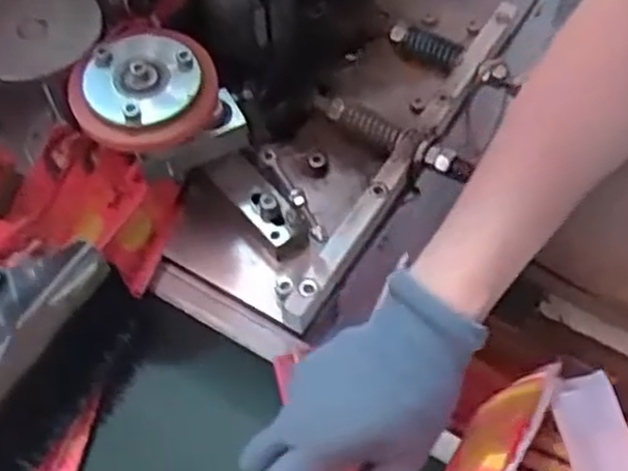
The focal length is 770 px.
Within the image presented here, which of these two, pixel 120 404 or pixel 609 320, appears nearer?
pixel 120 404

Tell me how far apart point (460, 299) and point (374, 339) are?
0.157 ft

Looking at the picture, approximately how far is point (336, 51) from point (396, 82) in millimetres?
57

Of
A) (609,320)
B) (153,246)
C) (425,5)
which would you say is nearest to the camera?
(153,246)

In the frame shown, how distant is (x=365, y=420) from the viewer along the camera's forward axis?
36.2 cm

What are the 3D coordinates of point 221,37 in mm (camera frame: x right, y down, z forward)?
(-61, -131, 512)

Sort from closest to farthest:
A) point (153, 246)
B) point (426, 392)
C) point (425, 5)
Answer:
point (426, 392) < point (153, 246) < point (425, 5)

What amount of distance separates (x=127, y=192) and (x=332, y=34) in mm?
213

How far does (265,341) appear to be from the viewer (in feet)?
1.658

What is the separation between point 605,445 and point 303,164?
28.7 cm

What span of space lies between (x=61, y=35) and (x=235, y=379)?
0.242 meters

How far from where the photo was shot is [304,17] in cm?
59.4

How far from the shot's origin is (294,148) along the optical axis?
0.571 metres

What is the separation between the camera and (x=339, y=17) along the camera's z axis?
603 mm

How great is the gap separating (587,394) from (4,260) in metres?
0.386

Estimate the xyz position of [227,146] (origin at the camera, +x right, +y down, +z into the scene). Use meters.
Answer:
(-0.057, -0.059, 0.511)

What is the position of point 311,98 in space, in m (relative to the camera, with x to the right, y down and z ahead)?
(-0.002, -0.102, 0.576)

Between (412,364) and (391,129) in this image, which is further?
(391,129)

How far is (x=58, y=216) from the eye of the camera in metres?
0.519

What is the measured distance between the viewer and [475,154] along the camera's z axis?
0.678m

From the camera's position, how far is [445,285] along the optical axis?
1.204ft

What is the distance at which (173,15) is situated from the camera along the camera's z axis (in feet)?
1.616

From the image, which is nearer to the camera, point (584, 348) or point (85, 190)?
point (85, 190)
